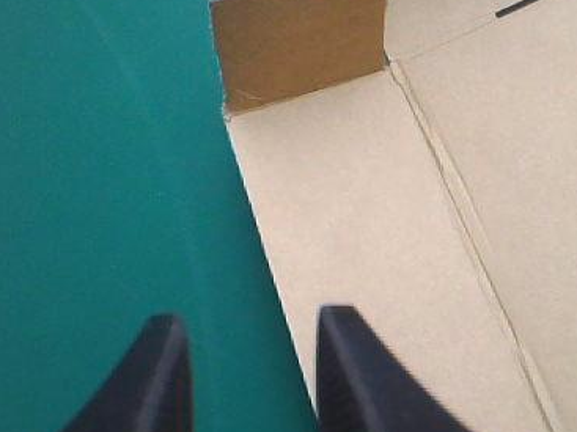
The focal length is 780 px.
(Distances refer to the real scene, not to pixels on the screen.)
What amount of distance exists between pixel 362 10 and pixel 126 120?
0.17 m

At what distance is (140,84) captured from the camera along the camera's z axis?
0.49 meters

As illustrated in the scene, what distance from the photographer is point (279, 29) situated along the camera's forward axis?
38.5 cm

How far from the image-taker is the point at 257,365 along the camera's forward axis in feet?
1.38

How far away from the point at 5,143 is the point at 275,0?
0.24 m

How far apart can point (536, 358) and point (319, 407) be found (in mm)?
287

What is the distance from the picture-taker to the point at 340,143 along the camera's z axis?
0.43 metres

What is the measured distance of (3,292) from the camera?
487 mm

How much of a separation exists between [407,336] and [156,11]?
0.26m

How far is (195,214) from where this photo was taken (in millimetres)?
452

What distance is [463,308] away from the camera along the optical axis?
39.2cm

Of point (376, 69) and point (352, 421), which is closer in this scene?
point (352, 421)

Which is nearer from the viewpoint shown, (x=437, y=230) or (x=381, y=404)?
(x=381, y=404)

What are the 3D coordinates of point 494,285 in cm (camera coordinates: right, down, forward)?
(10.0, 3.3, 39.0)

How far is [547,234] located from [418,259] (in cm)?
6.2

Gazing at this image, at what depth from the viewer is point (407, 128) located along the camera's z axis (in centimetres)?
42.0

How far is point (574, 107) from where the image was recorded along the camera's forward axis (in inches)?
15.53

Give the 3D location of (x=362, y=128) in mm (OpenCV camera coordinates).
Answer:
(41, -49, 428)

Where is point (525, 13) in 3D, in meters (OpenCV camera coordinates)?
(0.124, -0.107, 0.412)

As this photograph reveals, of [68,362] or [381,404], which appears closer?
[381,404]

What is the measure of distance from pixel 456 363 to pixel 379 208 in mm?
86
